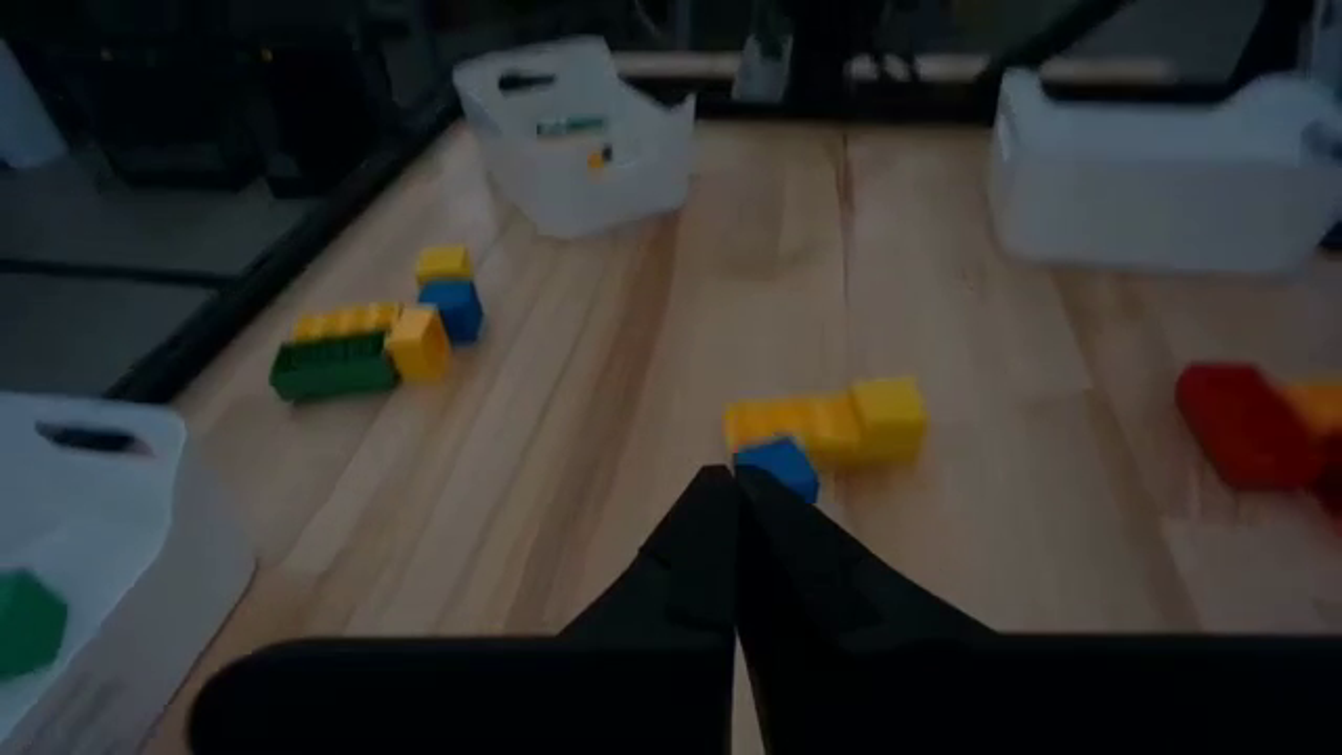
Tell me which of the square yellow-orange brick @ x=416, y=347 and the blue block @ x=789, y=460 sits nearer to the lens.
the blue block
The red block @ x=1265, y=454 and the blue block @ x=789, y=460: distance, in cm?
21.3 cm
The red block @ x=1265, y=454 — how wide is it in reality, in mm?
44 mm
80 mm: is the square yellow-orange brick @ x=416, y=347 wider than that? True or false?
false
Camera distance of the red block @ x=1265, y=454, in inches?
11.8 in
